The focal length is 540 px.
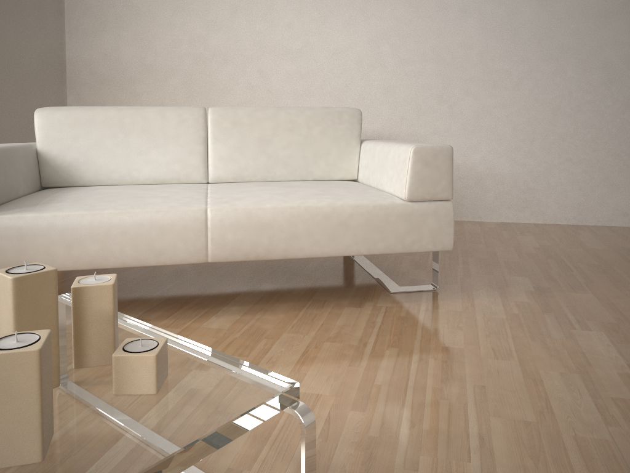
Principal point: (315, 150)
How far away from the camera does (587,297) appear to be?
2024 millimetres

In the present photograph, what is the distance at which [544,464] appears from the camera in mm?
1027

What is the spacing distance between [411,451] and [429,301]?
94cm

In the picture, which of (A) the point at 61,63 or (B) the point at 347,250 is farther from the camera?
(A) the point at 61,63

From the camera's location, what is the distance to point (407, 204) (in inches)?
76.1

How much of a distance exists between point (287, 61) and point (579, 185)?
2.15 meters

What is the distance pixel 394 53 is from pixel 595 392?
2.74 m

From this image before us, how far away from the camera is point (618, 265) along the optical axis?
2.47 meters

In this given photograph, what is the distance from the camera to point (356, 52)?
12.5 feet

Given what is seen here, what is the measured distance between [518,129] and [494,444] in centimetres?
275

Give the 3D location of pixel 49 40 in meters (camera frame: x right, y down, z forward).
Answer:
(-2.07, -0.85, 4.19)

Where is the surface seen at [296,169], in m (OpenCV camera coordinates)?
(-0.08, 0.09, 2.46)

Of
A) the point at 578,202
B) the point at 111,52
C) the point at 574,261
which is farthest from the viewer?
the point at 111,52

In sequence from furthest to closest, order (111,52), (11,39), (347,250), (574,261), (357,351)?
1. (111,52)
2. (11,39)
3. (574,261)
4. (347,250)
5. (357,351)

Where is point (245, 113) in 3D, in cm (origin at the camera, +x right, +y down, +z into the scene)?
(-32, -17, 248)

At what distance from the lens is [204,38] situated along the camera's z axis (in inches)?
160

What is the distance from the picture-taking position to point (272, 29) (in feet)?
12.9

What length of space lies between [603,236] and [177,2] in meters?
3.33

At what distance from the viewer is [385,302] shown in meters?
1.97

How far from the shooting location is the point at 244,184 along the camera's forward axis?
2.30 m

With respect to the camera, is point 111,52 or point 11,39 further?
point 111,52

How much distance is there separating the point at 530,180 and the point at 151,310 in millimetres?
2616

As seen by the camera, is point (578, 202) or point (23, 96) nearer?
point (578, 202)
